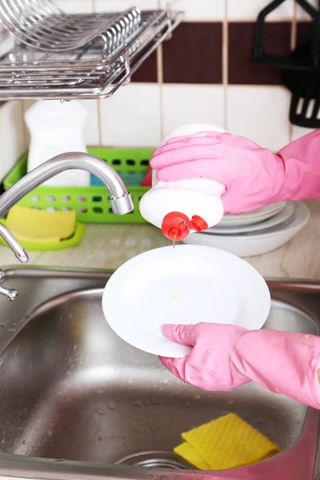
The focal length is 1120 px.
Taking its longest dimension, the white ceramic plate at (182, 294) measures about 0.8 feet.
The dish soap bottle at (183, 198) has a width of 0.3 feet.
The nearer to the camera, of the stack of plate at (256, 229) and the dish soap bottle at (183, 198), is the dish soap bottle.
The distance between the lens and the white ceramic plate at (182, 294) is 5.3 feet.
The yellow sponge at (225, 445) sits 5.3 feet from the camera.
